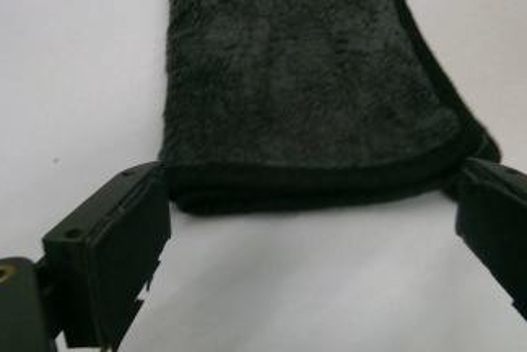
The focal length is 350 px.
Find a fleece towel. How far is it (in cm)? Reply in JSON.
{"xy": [317, 118], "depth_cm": 16.6}
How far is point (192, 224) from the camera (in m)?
0.15
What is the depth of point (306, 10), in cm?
20.6
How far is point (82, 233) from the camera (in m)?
0.06
